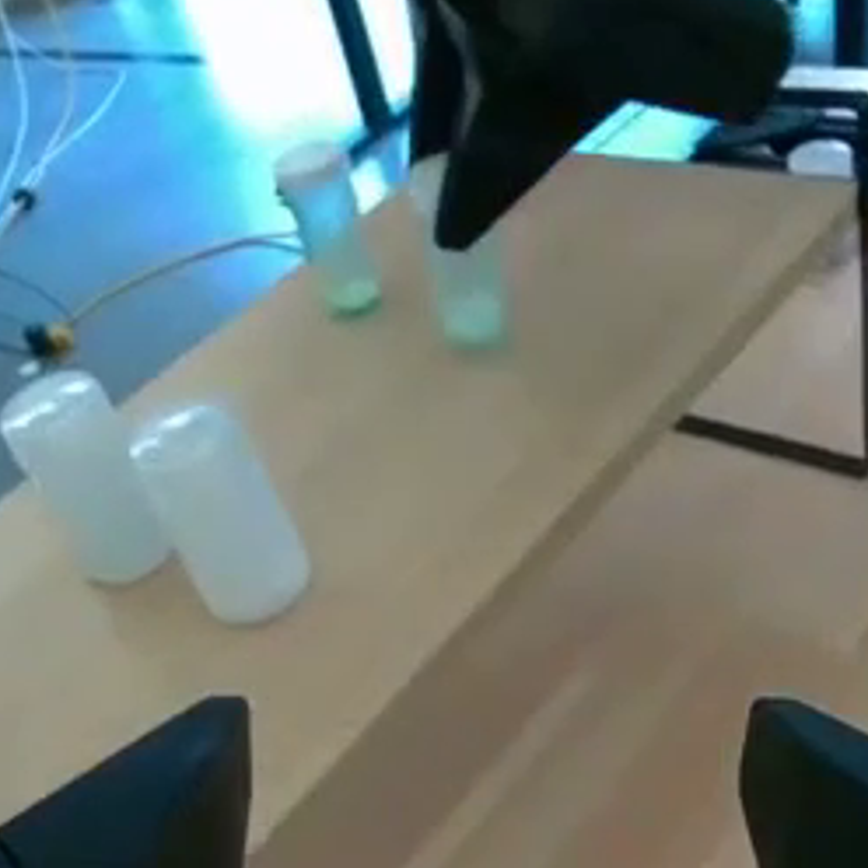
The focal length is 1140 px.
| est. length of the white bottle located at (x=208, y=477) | 0.06 metres |
